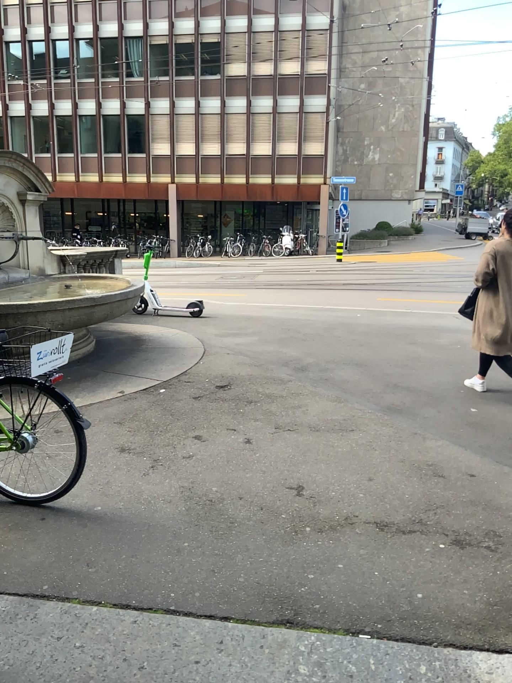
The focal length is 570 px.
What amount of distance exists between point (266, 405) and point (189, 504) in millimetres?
1800

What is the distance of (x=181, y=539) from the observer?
108 inches

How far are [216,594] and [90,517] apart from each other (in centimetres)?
92

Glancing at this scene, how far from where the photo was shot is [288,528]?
285 centimetres

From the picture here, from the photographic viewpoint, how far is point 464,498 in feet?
10.5

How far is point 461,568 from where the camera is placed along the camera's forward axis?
254 centimetres

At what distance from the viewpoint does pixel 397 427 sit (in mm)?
4324

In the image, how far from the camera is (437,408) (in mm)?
4703

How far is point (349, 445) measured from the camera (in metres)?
3.97

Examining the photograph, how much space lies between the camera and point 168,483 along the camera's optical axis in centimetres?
334

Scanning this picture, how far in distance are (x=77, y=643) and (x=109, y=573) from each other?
0.42 m

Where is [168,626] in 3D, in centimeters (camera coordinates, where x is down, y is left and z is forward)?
(110, 33, 213)

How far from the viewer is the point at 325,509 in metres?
3.06

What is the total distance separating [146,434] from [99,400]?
909 mm

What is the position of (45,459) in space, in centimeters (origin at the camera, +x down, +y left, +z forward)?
(79, 132, 356)

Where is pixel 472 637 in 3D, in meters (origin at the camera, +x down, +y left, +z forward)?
(1.13, -0.81, 2.10)

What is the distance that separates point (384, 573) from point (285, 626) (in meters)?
0.58
